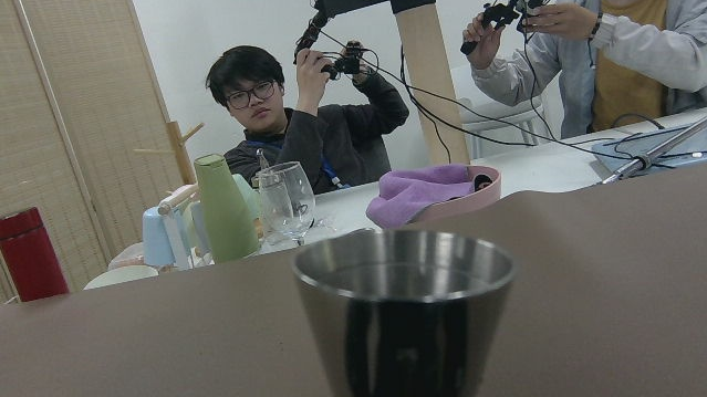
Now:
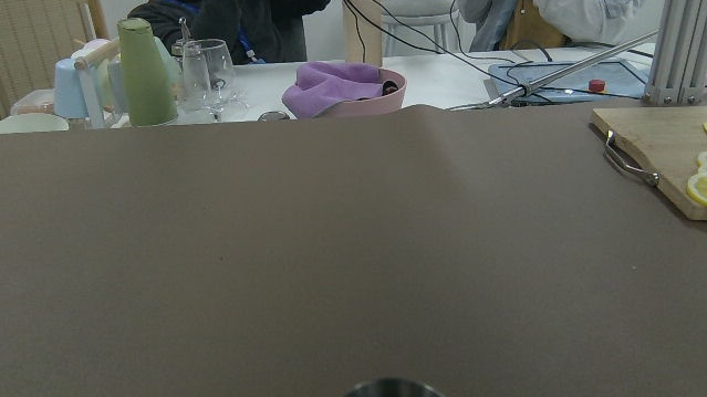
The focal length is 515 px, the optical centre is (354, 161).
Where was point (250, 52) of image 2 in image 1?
[335, 179]
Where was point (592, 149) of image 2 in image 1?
out of view
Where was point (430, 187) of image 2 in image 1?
[556, 283]
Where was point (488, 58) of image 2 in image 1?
[587, 141]
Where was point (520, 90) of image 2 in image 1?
[637, 162]
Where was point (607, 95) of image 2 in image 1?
out of view
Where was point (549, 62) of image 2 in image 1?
[661, 130]
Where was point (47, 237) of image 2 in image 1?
out of view
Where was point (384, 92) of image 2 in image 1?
[477, 188]
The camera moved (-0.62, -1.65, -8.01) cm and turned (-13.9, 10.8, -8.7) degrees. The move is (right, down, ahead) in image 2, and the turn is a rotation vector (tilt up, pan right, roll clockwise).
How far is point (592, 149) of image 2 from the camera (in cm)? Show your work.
Same point in image 1: out of view, so can't triangulate
Depth ≈ 59.3 cm
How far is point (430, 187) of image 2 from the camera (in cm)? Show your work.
Same point in image 1: (556, 283)
Lens distortion: small
With the camera's turn undone = (556, 283) rotated by (13.9, -10.8, 8.7) degrees = (436, 173)
Disparity in y = 173 − 187 = -14 px
Pixels from centre = 173 − 161 = 12 px
Depth = (focal length × move down − pixels from centre × move ahead) ÷ disparity = (515 × (-1.65) − 12 × (-8.01)) ÷ (-14) = (-849.75 − (-96.12)) ÷ (-14) = -753.63 ÷ (-14) = 53.8 cm
